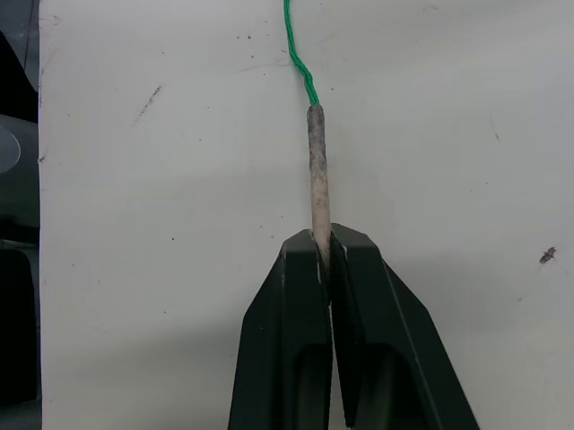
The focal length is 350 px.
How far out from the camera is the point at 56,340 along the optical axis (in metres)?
0.11

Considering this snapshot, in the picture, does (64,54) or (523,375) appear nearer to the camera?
(523,375)

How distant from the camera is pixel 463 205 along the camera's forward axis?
0.12 meters

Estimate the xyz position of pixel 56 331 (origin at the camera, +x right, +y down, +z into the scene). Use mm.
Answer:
(-72, 37, 107)

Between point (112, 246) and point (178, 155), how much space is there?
0.04 meters

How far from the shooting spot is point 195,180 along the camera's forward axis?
124 mm

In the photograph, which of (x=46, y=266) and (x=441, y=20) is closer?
(x=46, y=266)

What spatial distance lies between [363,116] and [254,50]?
0.173ft

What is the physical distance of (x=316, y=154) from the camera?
0.11m

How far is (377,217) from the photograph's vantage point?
0.12 metres

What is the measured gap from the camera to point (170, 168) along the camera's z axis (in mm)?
126

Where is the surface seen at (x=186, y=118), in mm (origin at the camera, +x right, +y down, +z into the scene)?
(-38, -35, 133)

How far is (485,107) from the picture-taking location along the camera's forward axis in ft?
0.44

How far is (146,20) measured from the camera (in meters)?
0.15

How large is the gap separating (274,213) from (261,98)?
47 mm

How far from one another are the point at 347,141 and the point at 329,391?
0.289 feet

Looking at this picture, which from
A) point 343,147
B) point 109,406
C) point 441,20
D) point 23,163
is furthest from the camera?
point 23,163

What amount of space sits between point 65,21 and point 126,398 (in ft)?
0.51

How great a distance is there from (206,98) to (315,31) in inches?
2.12

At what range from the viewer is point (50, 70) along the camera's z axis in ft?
0.47

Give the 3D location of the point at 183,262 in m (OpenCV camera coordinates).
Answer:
(-0.034, 0.016, 0.114)

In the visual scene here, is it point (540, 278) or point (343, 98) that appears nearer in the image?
point (540, 278)

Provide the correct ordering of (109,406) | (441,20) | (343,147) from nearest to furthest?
(109,406) < (343,147) < (441,20)
